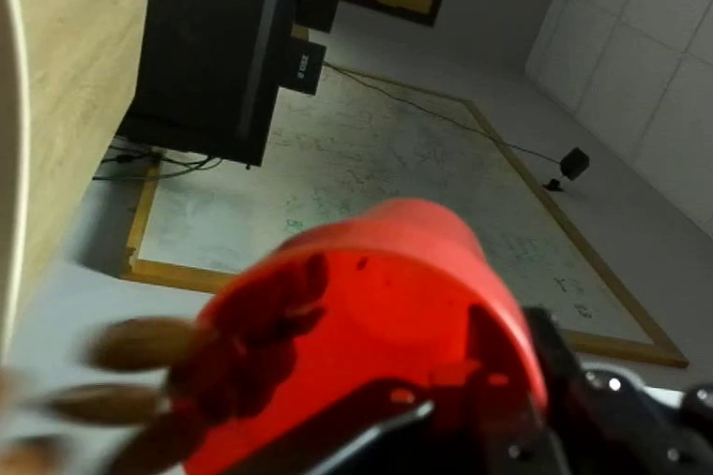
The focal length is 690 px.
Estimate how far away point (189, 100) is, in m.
1.124
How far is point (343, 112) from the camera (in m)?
1.744
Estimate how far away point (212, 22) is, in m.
1.071
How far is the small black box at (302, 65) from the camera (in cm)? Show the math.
True span ~ 8.2 cm
Edge pixels: (296, 91), (308, 41)
Apparent span = sqrt((308 - 296)**2 + (91 - 41)**2) = 51 px
Depth = focal length * true span / apparent span = 690 * 8.2 / 51 = 110.9 cm
